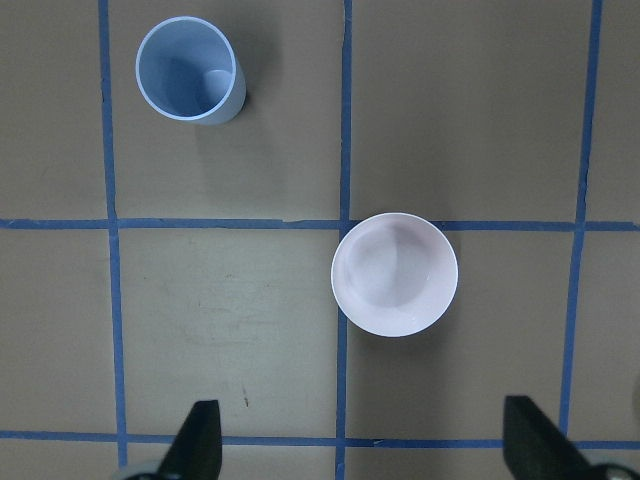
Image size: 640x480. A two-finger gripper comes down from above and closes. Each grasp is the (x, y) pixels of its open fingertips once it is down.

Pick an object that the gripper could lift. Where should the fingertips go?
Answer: [[409, 283], [461, 291]]

